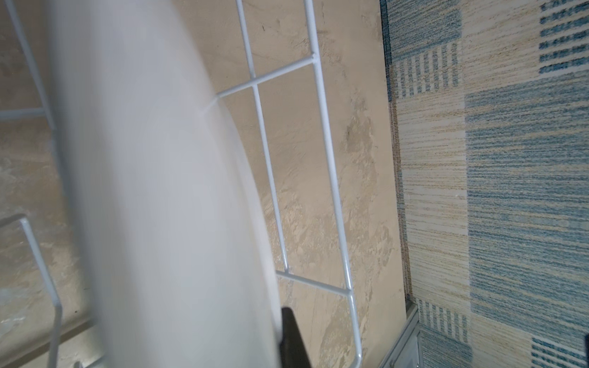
Q1. Is pixel 12,190 or is pixel 375,220 the farther one from the camera?
A: pixel 375,220
B: pixel 12,190
A1. A

Q2. Depth to pixel 365,108, please.
A: 81.3 centimeters
B: 40.1 centimeters
A2. B

Q3. Between pixel 12,190 and pixel 365,108, how far is it?
A: 41.2 centimeters
B: 19.2 centimeters
A3. A

Q4. What's the depth to pixel 23,196?
A: 2.6 centimeters
B: 27.1 centimeters
C: 12.5 centimeters
D: 5.7 centimeters
A4. C

Q5. How far does pixel 343,47 lie from the point of view of this shot?
A: 64.8 centimeters
B: 19.4 centimeters
C: 10.6 centimeters
D: 35.5 centimeters
A5. D

Q6. Looking at this photo, what's the depth of pixel 521,162?
A: 41.2 centimeters
B: 21.2 centimeters
C: 5.6 centimeters
D: 10.9 centimeters
A6. A

